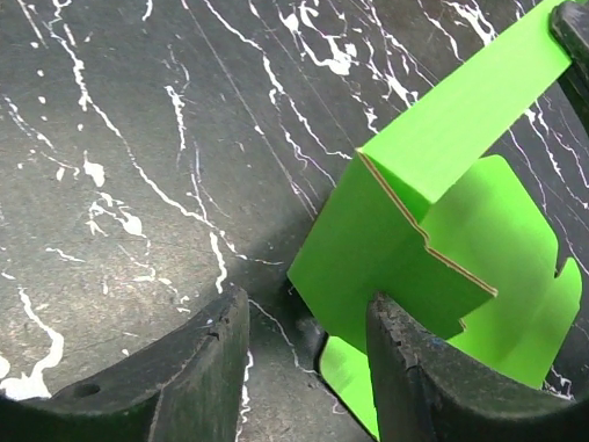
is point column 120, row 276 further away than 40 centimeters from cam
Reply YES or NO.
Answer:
NO
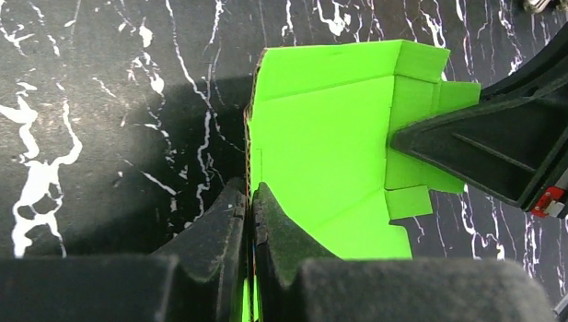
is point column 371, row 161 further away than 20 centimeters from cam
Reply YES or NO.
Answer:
YES
